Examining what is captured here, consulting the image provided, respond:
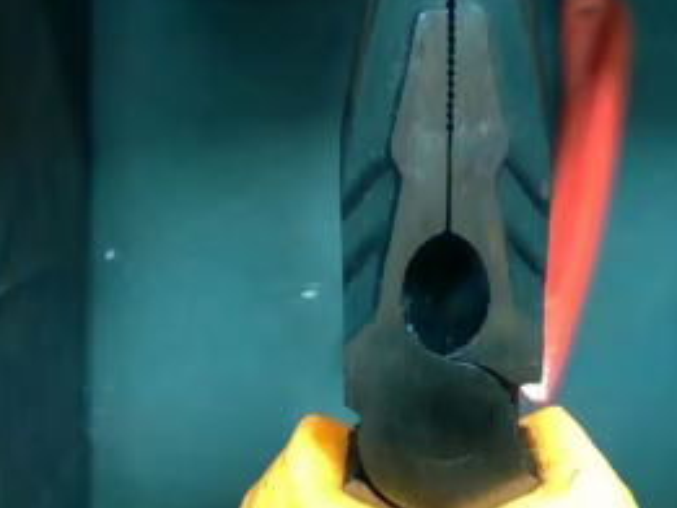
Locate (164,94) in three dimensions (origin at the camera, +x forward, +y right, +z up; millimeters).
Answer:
(198, -39, 36)

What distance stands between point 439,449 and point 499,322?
13 mm

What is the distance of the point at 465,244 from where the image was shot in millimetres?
75

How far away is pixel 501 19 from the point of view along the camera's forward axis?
0.236ft

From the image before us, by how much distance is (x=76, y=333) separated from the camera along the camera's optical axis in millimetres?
191

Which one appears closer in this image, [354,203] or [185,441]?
[354,203]

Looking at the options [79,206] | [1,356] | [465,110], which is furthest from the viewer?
[79,206]

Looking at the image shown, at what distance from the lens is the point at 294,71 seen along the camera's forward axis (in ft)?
0.65

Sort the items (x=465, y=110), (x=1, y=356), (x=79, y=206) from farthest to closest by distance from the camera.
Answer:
(x=79, y=206)
(x=1, y=356)
(x=465, y=110)

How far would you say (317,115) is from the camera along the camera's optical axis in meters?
0.20

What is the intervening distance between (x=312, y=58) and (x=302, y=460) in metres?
0.14

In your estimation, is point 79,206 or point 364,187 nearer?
point 364,187

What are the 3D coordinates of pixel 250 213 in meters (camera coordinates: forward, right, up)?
(0.202, -0.020, 0.009)

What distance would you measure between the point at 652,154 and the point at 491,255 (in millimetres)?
150

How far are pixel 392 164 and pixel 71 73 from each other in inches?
4.89

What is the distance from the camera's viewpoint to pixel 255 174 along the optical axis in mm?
201

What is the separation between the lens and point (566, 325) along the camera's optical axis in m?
0.19

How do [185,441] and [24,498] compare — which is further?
[185,441]

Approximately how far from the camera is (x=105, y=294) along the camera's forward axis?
0.659 feet

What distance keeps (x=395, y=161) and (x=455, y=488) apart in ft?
0.10

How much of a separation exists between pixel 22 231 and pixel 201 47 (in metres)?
0.07

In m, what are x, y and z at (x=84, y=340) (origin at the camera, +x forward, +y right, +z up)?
(0.200, -0.057, -0.020)

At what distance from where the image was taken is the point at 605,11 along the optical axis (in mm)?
195
